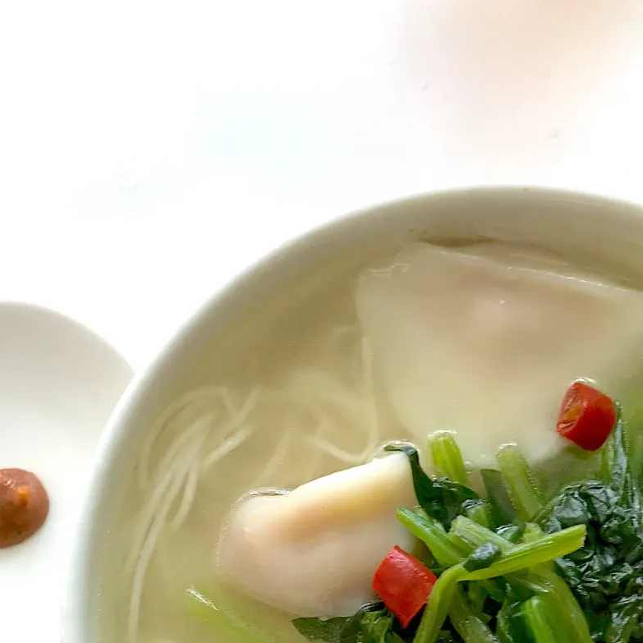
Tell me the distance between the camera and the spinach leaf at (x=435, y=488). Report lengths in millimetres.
307mm

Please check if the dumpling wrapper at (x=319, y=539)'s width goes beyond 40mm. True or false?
false

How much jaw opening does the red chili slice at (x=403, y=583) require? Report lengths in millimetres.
13mm

